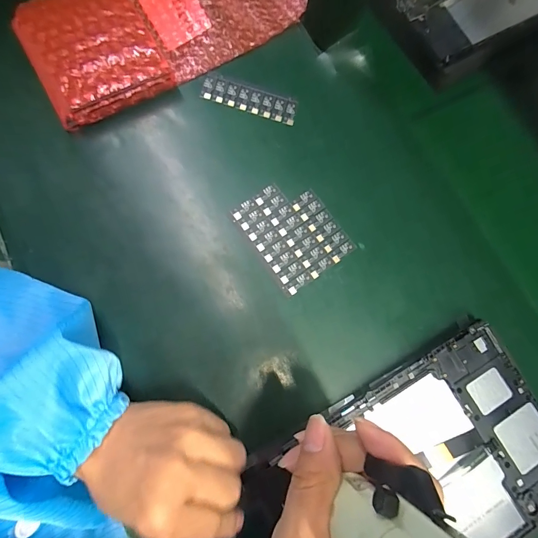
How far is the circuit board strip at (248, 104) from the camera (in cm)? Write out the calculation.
Endpoints: (202, 84), (295, 114)
Real size ≈ 9.5 cm
Size in the image = sqrt((295 - 202)^2 + (114 - 84)^2) = 98 px
Focal length ≈ 340 px
Distance from the camera = focal length * real size / size in the image = 340 * 9.5 / 98 = 33.0 cm
